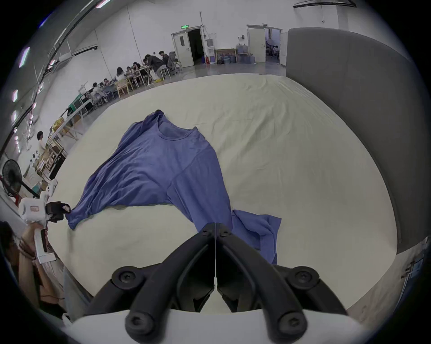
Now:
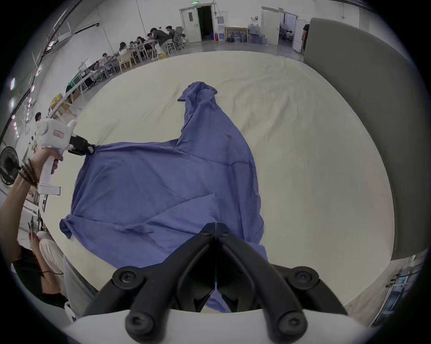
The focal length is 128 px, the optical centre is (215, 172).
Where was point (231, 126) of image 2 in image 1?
[209, 149]
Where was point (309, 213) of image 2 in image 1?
[285, 221]
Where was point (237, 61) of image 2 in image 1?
[221, 85]
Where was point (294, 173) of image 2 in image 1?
[267, 186]
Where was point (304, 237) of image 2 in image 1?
[281, 245]
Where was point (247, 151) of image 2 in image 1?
[221, 170]
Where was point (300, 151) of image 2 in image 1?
[274, 164]
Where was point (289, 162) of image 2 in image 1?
[262, 175]
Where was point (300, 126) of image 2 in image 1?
[275, 141]
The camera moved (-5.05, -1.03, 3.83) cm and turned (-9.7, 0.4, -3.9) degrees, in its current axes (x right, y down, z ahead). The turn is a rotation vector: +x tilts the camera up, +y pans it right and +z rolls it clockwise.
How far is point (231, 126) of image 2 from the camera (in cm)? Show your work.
Same point in image 1: (209, 149)
Lens distortion: small
With the camera's turn undone = (209, 149) rotated by (9.7, -0.4, 3.9) degrees = (210, 125)
Disparity in x = 210 - 231 = -21 px
Pixels from centre = 210 - 215 = -5 px
Depth = (focal length * move right - pixels from centre * move ahead) / disparity = (128 * (-5.05) - (-5) * 3.83) / (-21) = (-646.4 - (-19.15)) / (-21) = -627.25 / (-21) = 29.9 cm
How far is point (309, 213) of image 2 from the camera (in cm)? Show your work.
Same point in image 1: (285, 221)
Lens distortion: too large to triangulate
Estimated depth ≈ 19.4 cm
